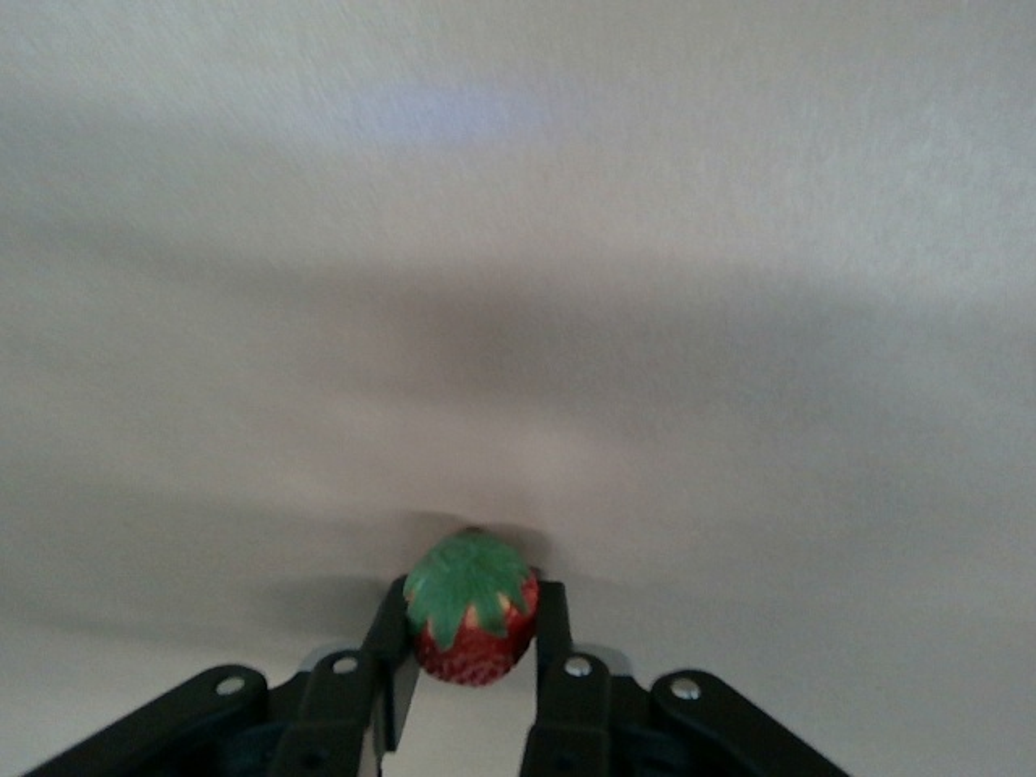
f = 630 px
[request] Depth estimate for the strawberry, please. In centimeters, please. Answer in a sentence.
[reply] The camera sees the strawberry at a depth of 13.6 cm.
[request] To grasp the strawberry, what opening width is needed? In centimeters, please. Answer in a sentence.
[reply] To grasp the strawberry, the gripper must open about 3.0 cm.
